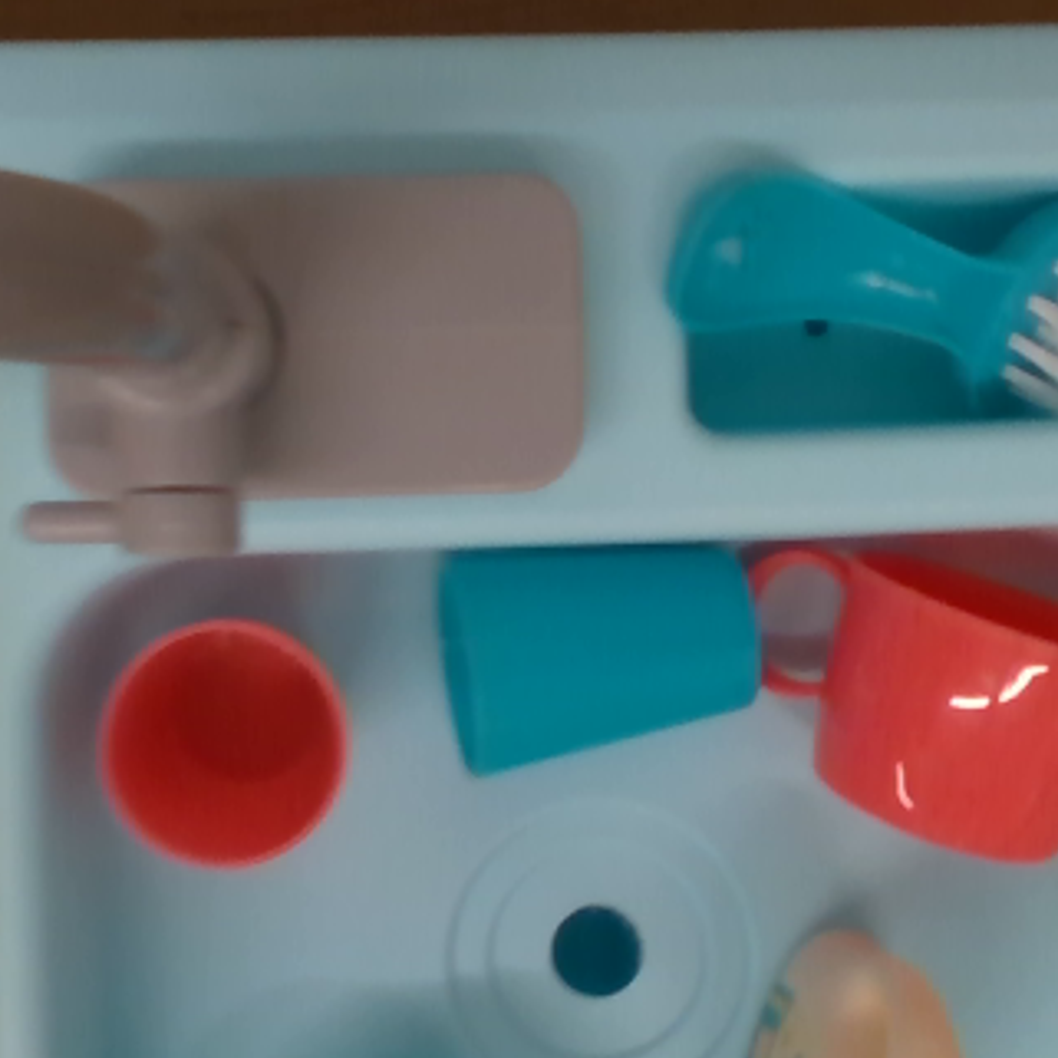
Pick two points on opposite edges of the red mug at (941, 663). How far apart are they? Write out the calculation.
Real size ≈ 4.6 cm
Endpoints: (880, 817), (976, 579)
Apparent size = √((976 - 880)² + (817 - 579)²) = 257 px
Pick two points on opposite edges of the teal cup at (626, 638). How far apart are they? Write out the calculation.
Real size ≈ 5.6 cm
Endpoints: (447, 668), (756, 617)
Apparent size = √((756 - 447)² + (668 - 617)²) = 313 px
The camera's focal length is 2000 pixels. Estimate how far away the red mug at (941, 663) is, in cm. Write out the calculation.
Depth = focal length · real size / apparent size = 2000 · 4.6 / 257 = 35.8 cm
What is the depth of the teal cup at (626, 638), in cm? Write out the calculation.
Depth = focal length · real size / apparent size = 2000 · 5.6 / 313 = 35.8 cm
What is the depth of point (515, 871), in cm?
39.1
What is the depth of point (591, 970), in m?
0.395
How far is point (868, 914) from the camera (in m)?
0.394
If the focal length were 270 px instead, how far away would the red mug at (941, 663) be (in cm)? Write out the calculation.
Depth = focal length · real size / apparent size = 270 · 4.6 / 257 = 4.8 cm
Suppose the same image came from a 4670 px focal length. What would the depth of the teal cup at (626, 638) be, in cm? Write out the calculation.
Depth = focal length · real size / apparent size = 4670 · 5.6 / 313 = 83.6 cm
